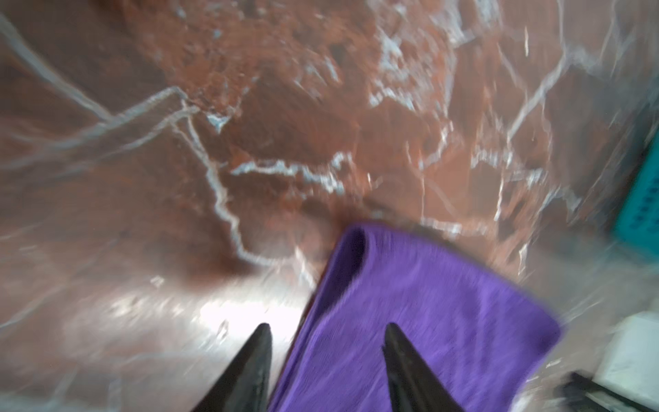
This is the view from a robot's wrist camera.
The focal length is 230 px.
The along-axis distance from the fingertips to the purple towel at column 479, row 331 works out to 74 millimeters.
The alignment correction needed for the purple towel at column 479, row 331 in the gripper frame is 136 millimeters right and 98 millimeters down.
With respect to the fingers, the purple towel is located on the right.
